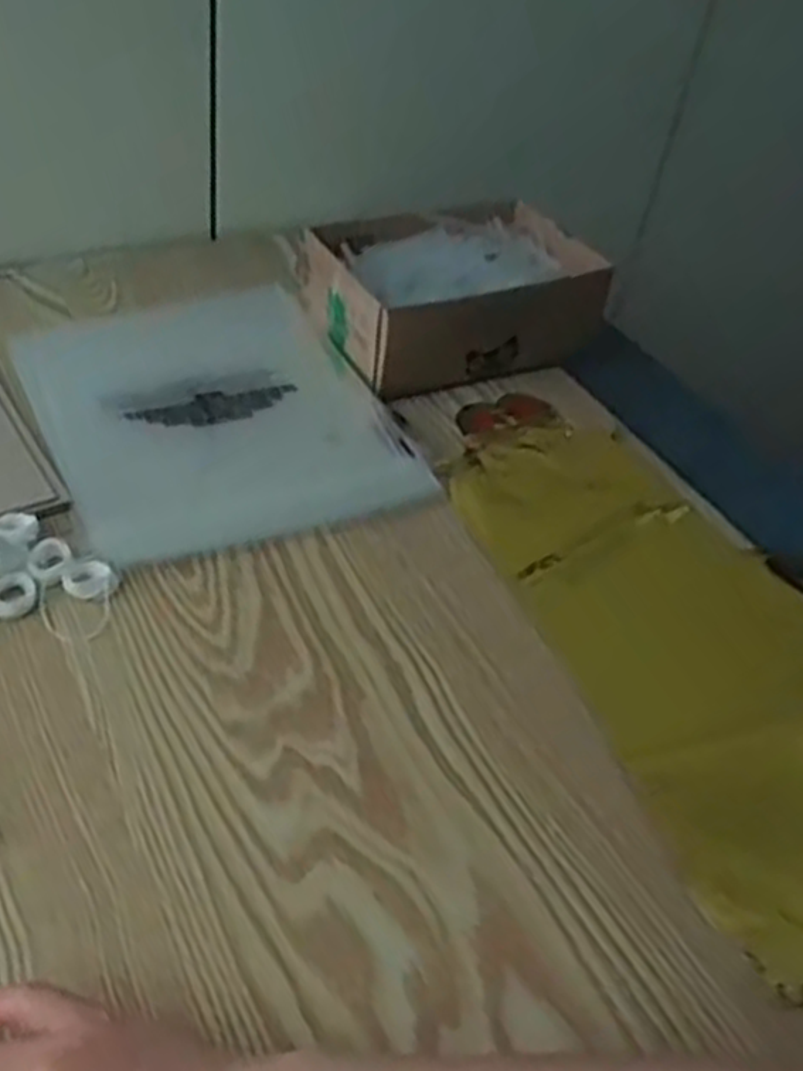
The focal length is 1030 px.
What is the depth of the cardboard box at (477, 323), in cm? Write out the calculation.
Endpoints: (321, 319), (613, 281)
Physical size ≈ 21.3 cm
Size in pixels = √((613 - 321)² + (319 - 281)²) = 294 px
Depth = focal length × physical size / size in pixels = 1030 × 21.3 / 294 = 74.6 cm
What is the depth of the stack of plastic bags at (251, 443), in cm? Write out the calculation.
Endpoints: (11, 344), (439, 492)
Physical size ≈ 29.7 cm
Size in pixels = √((439 - 11)² + (492 - 344)²) = 453 px
Depth = focal length × physical size / size in pixels = 1030 × 29.7 / 453 = 67.5 cm
